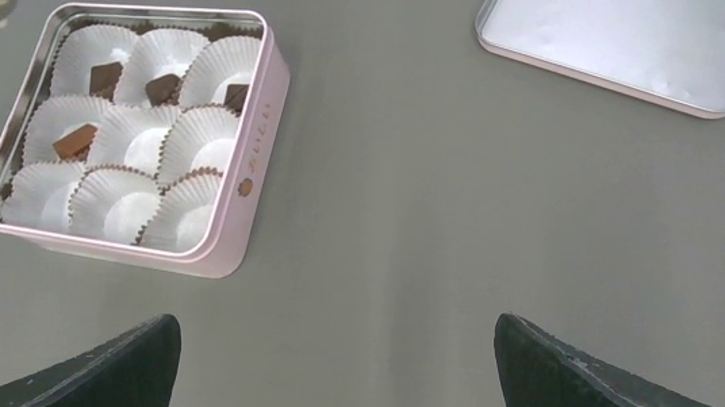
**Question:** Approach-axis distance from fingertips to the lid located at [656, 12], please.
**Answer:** 0.283 metres

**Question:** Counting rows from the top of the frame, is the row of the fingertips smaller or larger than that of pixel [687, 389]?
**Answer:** smaller

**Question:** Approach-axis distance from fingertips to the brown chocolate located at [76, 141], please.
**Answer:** 0.237 metres

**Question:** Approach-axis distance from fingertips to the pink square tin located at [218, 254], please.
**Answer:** 0.138 metres

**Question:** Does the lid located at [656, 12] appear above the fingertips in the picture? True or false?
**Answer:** true

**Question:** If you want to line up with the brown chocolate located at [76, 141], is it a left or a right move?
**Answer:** left

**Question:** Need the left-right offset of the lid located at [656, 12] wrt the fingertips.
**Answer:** right by 0.220 metres

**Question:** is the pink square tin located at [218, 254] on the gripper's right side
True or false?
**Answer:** false

